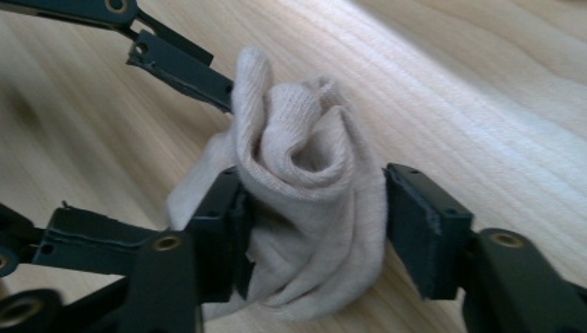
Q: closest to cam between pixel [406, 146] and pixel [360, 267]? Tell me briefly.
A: The closer one is pixel [360, 267].
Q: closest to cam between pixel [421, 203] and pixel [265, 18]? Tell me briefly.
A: The closer one is pixel [421, 203].
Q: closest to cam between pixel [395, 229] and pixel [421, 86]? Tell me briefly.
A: The closer one is pixel [395, 229].
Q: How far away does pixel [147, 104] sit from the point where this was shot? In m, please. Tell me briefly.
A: It's 0.143 m away.
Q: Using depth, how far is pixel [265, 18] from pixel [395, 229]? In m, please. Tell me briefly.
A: About 0.106 m.
